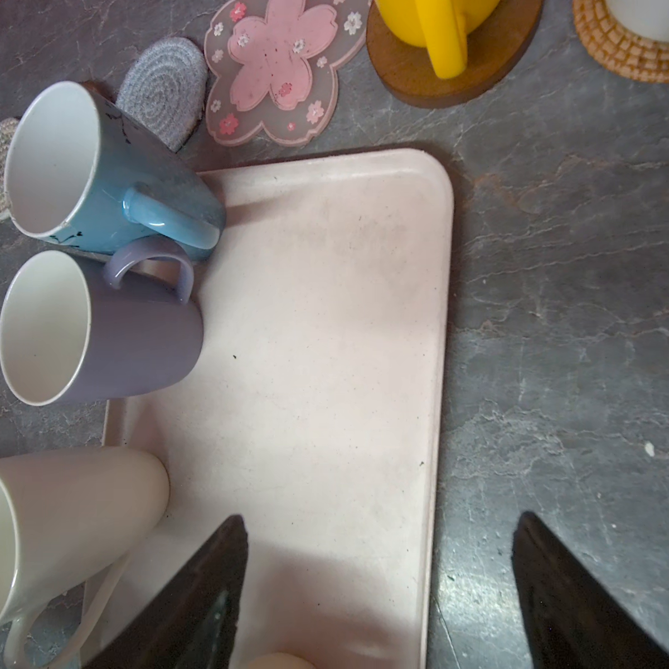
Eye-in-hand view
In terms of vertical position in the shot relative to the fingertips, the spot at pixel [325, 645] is further down.
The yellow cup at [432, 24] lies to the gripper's right.
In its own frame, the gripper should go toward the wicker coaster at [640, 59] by 0.138 m right and 0.118 m up.
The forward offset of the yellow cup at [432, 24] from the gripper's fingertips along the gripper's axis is 0.141 m.
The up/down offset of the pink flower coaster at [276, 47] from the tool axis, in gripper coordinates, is 0.139 m up.
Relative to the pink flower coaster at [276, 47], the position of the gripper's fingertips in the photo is lower.
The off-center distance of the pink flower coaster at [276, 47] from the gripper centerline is 0.079 m left.
